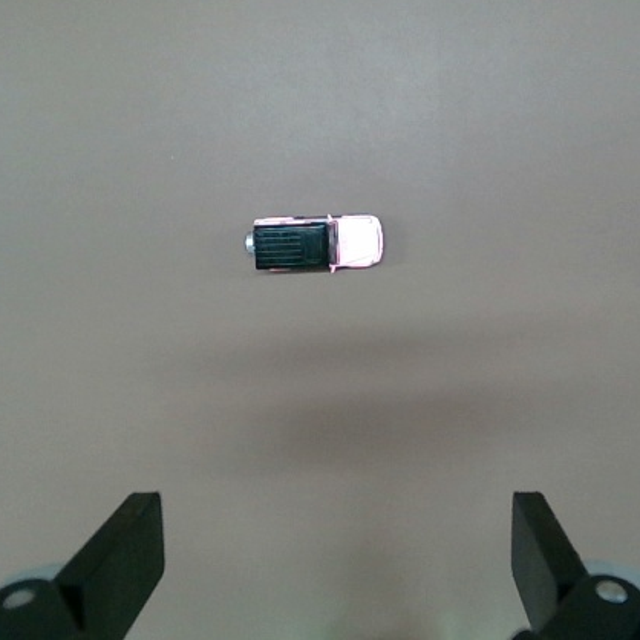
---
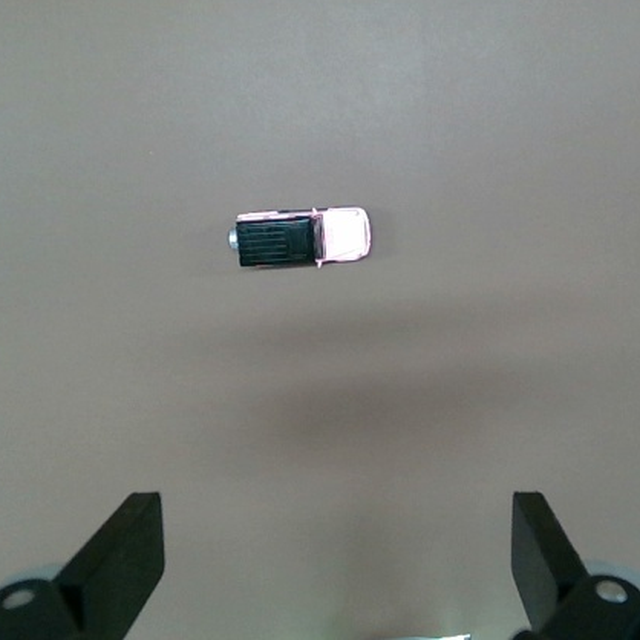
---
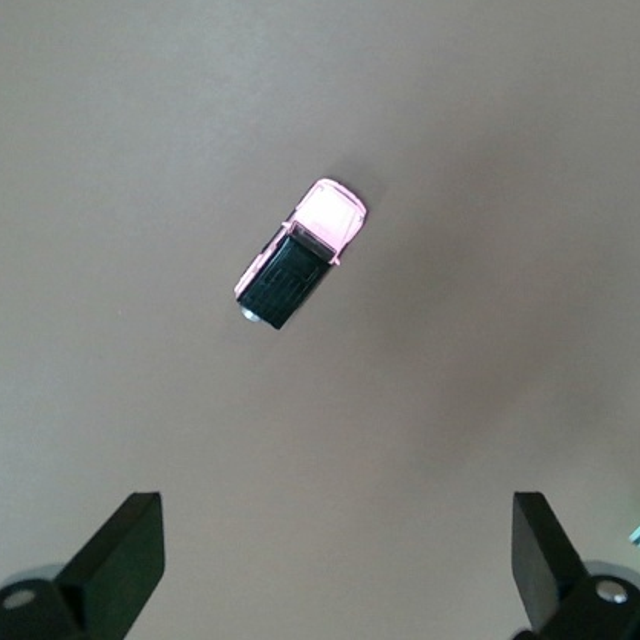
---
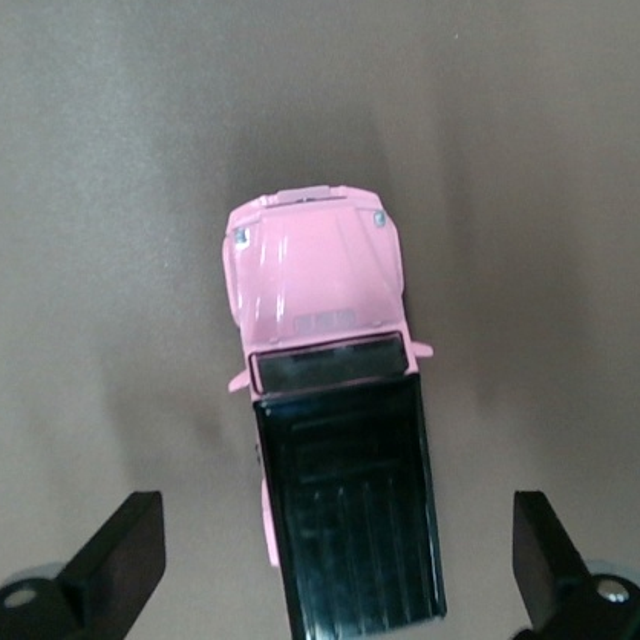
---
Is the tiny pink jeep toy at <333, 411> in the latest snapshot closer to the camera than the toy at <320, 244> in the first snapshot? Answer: Yes
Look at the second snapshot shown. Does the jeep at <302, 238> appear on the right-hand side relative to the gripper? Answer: No
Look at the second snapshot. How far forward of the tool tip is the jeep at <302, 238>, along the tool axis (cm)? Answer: Approximately 39.4 cm
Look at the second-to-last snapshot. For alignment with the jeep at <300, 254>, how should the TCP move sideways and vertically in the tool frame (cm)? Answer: Left: 5.0 cm, then up: 5.4 cm
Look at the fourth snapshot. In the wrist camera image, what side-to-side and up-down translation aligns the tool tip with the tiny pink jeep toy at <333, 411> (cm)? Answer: Left: 0.1 cm, then up: 3.0 cm
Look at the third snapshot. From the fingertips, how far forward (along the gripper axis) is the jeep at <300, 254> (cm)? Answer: Approximately 31.2 cm
